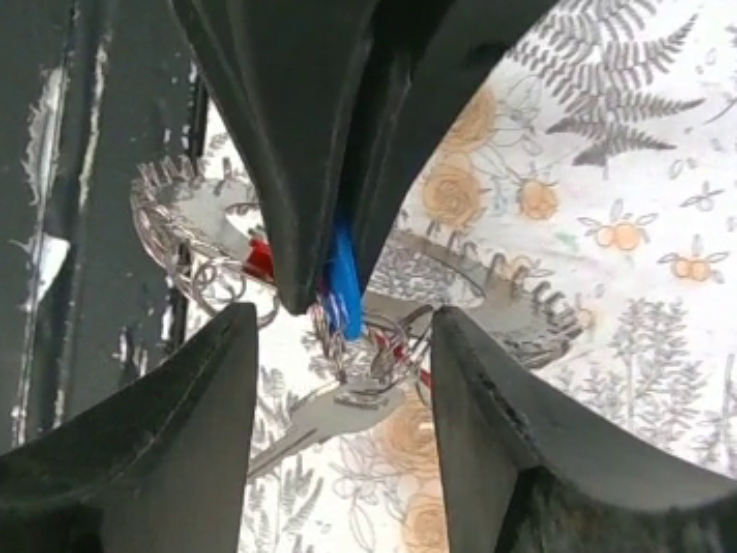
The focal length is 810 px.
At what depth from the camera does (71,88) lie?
0.36 meters

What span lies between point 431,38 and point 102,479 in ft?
0.25

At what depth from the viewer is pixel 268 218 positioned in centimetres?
17.4

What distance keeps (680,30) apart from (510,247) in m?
0.14

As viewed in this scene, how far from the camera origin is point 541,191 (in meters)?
0.38

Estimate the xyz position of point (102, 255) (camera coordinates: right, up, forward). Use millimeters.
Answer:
(-119, 9, 359)

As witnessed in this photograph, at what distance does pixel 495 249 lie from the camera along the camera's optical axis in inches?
14.61

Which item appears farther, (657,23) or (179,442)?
(657,23)

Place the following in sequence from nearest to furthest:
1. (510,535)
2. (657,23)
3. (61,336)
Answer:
(510,535) < (61,336) < (657,23)

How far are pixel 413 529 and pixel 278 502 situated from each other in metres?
0.06

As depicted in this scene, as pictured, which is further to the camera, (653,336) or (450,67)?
(653,336)

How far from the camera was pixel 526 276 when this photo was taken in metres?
0.37

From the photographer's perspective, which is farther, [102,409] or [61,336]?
[61,336]

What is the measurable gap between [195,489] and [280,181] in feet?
0.21

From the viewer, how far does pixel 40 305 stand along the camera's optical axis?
13.91 inches

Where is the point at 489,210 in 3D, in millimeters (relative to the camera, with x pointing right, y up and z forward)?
(55, 31, 373)

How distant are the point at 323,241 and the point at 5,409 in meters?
0.25

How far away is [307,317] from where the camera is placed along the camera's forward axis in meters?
0.36

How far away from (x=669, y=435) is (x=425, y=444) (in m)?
0.11

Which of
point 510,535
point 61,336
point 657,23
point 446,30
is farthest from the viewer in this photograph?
point 657,23

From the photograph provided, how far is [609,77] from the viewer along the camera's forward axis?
0.38m

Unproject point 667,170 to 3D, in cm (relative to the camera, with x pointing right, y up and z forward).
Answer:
(14.0, 5.0, 38.0)

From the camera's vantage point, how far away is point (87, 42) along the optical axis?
36.7 cm
